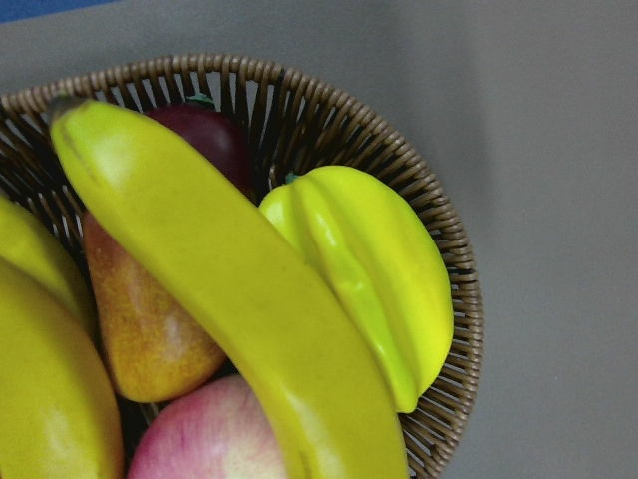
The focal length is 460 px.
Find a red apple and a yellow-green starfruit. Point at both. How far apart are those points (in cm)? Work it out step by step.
Red apple: pixel (215, 435), depth ≈ 16.4 cm
Yellow-green starfruit: pixel (369, 260), depth ≈ 16.3 cm
Gap across the image ≈ 8.3 cm
Depth gap = 16.4 − 16.3 = 0.1 cm
Straight-line distance = √(gap across the image² + depth gap²) = √(8.3² + 0.1²) = 8.3 cm
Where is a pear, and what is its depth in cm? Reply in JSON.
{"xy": [139, 328], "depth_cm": 16.6}
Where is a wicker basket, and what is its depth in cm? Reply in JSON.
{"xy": [298, 109], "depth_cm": 18.7}
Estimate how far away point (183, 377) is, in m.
0.178
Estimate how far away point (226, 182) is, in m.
0.134
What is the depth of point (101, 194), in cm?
12.1
